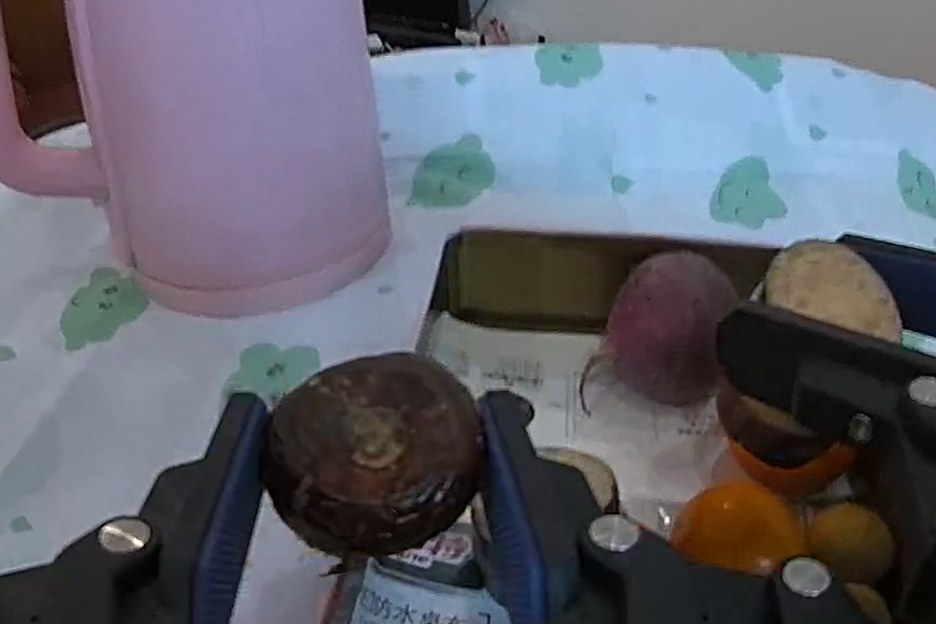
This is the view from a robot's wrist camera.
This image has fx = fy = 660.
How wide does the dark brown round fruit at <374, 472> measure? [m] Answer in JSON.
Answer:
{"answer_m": 0.038}
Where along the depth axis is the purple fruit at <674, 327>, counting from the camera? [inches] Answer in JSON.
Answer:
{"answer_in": 7.6}
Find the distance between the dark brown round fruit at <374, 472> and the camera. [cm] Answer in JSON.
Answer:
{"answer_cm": 9.9}
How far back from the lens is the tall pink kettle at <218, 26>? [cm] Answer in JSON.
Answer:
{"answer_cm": 23.6}
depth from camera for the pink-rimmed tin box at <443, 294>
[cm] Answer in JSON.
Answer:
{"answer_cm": 24.4}
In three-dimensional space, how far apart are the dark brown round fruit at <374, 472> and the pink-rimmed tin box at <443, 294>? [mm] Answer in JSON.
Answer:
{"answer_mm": 149}
